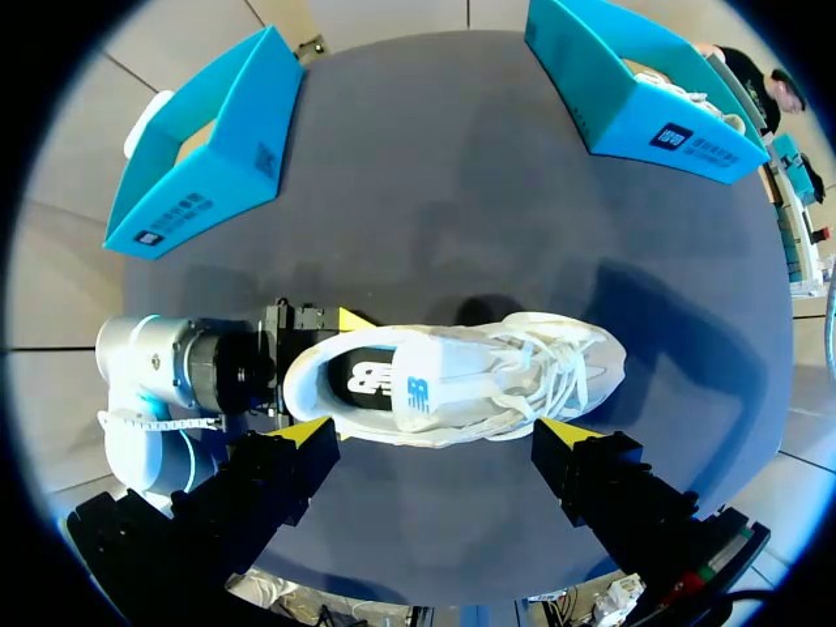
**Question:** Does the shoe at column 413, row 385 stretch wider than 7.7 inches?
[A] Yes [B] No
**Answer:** B

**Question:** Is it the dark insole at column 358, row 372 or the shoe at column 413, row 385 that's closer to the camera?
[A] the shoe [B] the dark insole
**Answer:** A

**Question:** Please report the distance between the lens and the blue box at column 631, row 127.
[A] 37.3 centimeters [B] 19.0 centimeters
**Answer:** B

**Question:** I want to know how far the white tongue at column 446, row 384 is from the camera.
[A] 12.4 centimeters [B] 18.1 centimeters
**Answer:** B

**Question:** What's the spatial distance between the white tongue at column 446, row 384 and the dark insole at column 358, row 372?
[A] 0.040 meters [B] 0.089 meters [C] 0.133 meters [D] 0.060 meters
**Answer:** B

